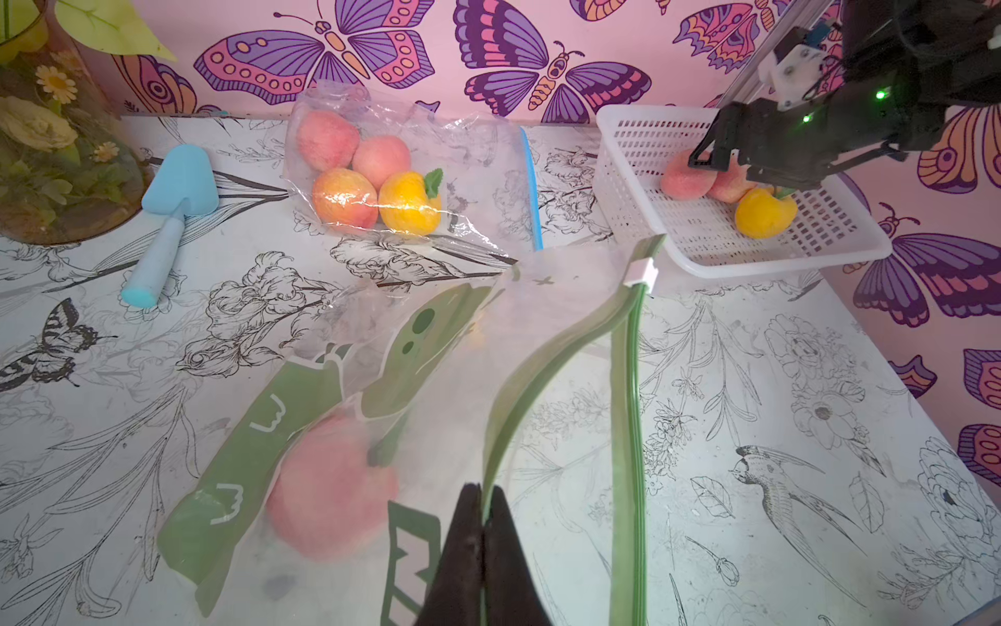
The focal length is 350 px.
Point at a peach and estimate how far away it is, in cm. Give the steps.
Position in the image: (380, 155)
Endpoints: (368, 138), (391, 174)
Size in pixels = sqrt((391 - 368)^2 + (174 - 138)^2) = 43 px
True size: about 5.2 cm
Distance from the camera = focal length * true size / size in pixels = 350 * 5.2 / 43 = 42.3 cm
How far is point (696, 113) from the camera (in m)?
0.512
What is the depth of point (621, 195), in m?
0.456
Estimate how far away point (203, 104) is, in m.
0.482
